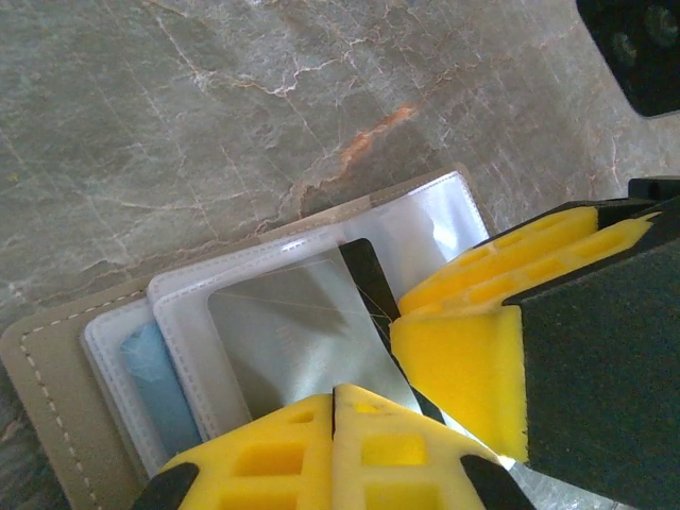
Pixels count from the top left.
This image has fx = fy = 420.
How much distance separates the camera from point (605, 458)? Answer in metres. 0.080
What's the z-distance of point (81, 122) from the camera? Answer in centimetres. 9.5
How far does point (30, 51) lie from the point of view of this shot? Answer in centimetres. 9.3
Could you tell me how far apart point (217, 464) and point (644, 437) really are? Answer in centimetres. 7.7
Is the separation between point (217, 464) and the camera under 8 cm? yes
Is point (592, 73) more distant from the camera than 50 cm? no
